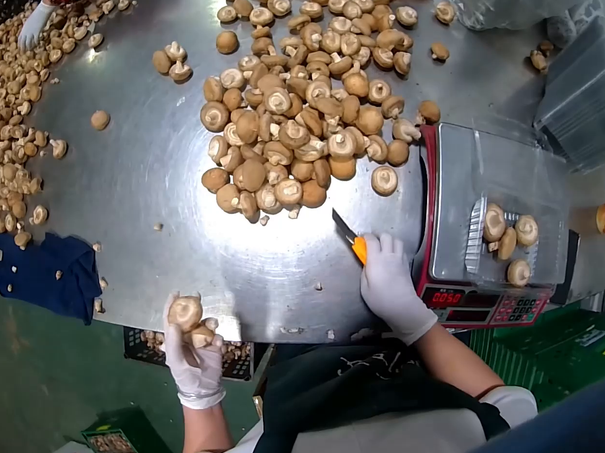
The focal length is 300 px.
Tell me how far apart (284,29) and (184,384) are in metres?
0.634

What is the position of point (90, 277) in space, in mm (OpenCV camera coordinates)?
(-412, 111, 476)

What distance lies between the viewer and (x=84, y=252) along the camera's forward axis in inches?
18.65

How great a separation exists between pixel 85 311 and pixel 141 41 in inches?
24.30

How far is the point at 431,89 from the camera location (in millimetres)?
485

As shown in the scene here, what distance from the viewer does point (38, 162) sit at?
50.1cm

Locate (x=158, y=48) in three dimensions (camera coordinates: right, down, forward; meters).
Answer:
(-0.296, -0.386, 0.501)

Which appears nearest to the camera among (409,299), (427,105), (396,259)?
(409,299)

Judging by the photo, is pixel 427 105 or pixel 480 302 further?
pixel 427 105

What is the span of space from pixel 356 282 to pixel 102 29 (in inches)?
32.99

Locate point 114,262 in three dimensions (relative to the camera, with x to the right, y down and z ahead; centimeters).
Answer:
(-35.7, 7.6, 48.8)

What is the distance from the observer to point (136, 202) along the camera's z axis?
0.493 m

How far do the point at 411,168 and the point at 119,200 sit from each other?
21.20 inches

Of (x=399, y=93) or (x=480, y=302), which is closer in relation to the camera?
(x=480, y=302)

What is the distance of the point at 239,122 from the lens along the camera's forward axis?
440mm

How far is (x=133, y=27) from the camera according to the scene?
507 millimetres

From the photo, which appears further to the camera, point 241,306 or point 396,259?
point 241,306

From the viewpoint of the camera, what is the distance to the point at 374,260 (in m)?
0.395

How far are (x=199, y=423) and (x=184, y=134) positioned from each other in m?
0.482

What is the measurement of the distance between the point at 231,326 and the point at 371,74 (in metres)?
0.519

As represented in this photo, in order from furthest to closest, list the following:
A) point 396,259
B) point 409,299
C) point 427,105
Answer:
1. point 427,105
2. point 396,259
3. point 409,299

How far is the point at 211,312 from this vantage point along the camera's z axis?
0.478 meters

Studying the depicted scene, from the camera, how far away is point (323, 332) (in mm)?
475
